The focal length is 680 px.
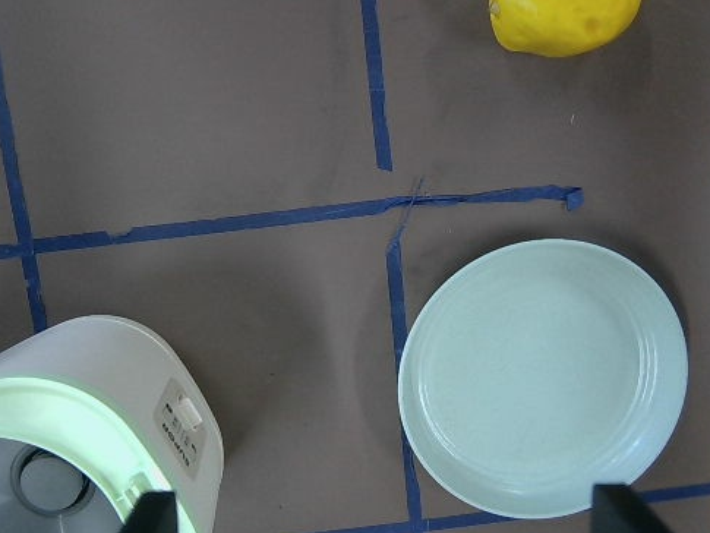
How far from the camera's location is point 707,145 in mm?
461

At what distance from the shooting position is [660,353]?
47.1cm

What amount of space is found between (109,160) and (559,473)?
0.379 metres

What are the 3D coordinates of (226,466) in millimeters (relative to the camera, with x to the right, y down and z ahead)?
(-92, 143, 484)

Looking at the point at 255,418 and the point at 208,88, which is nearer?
the point at 208,88

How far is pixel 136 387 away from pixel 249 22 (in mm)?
235

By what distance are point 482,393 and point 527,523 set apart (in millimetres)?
114

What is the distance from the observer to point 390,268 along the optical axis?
463 millimetres

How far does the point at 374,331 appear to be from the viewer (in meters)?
0.471

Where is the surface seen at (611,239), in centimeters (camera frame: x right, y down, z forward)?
(17.6, -1.9, 47.0)

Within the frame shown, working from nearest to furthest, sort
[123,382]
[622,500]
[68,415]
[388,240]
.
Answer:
[622,500] < [68,415] < [123,382] < [388,240]

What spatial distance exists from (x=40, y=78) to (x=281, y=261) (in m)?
0.194

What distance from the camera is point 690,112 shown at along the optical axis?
456mm

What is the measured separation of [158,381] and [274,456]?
0.136 m

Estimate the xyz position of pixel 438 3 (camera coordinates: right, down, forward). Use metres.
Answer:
(0.053, -0.168, 0.431)

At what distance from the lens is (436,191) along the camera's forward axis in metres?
0.455

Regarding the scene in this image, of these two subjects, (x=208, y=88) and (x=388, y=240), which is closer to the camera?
(x=208, y=88)

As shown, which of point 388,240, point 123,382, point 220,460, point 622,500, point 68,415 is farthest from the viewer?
point 388,240

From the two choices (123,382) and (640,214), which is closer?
(123,382)

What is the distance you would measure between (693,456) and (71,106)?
501mm

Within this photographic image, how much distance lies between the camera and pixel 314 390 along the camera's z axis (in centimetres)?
47.7

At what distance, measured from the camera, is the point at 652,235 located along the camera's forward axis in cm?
47.1

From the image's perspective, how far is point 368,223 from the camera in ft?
1.496
